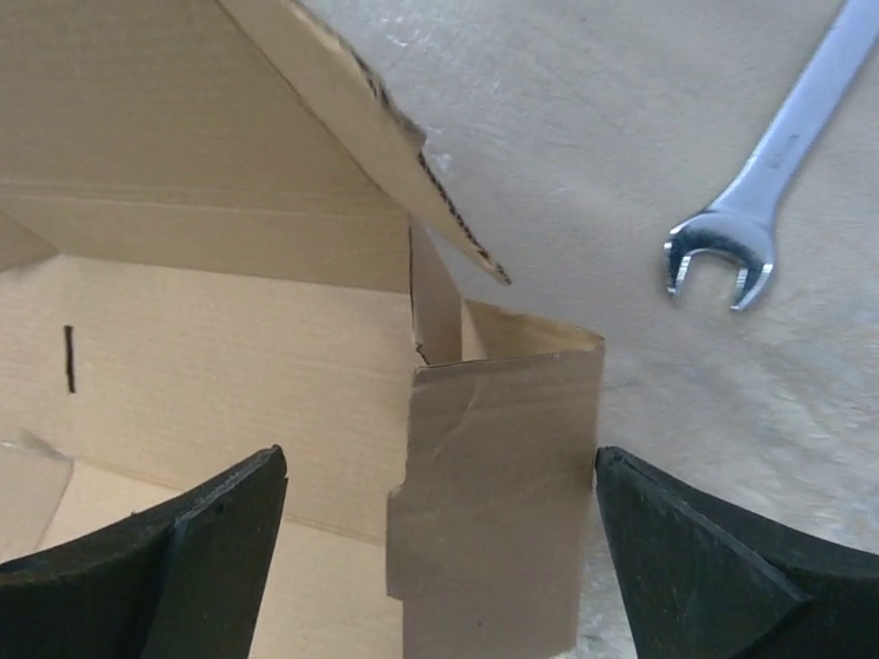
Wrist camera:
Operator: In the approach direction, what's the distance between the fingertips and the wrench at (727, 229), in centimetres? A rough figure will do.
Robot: 7
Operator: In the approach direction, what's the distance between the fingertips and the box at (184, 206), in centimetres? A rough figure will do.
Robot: 7
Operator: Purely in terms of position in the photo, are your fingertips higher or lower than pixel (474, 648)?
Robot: Higher.
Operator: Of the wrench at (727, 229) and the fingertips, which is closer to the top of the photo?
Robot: The wrench at (727, 229).
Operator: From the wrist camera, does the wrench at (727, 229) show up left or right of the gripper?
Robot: right
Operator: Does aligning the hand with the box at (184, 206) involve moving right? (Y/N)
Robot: N.
